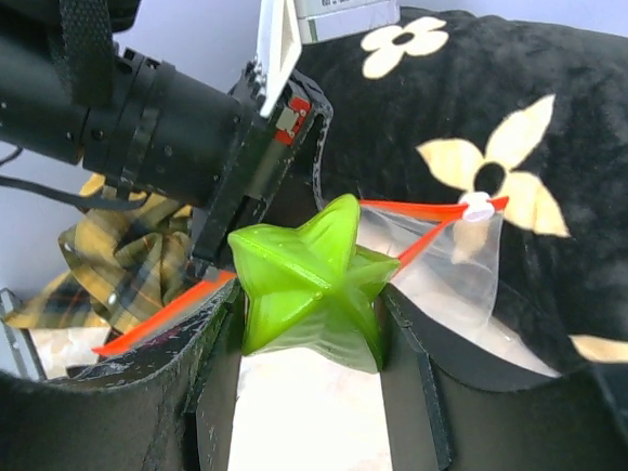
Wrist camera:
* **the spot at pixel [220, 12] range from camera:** 679 millimeters.
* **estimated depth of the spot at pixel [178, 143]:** 182 millimeters.
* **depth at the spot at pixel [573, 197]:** 340 millimeters.
